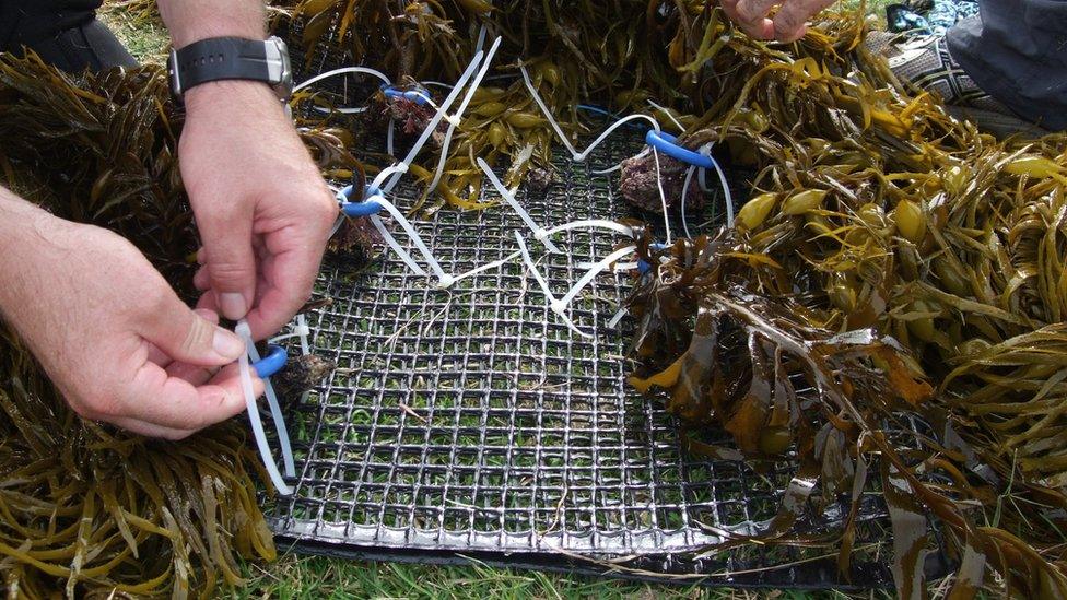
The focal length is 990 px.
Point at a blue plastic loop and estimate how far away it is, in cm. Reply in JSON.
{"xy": [676, 149], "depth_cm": 77.0}
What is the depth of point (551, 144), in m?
0.85
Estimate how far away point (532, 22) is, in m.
0.87
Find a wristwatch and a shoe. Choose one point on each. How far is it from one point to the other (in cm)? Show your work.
Wristwatch: at (232, 63), depth: about 58.4 cm
Shoe: at (947, 82), depth: about 85.2 cm
Difference in the image plane: about 53.5 cm
Depth difference = 85.2 - 58.4 = 26.8 cm
Distance = sqrt(difference in the image plane^2 + depth difference^2) = sqrt(53.5^2 + 26.8^2) = 59.8 cm
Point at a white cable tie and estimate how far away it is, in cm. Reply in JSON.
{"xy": [256, 411], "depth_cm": 57.4}
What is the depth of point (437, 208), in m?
0.78
